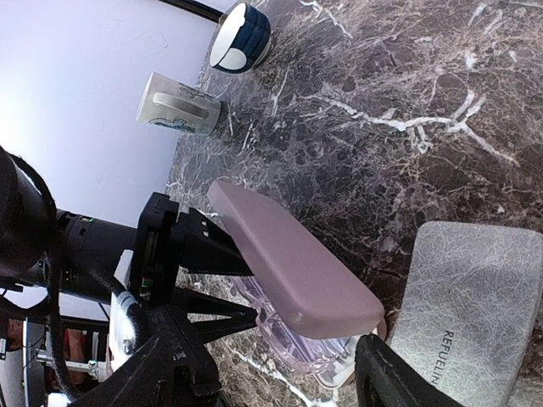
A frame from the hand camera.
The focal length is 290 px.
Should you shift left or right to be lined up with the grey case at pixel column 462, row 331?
right

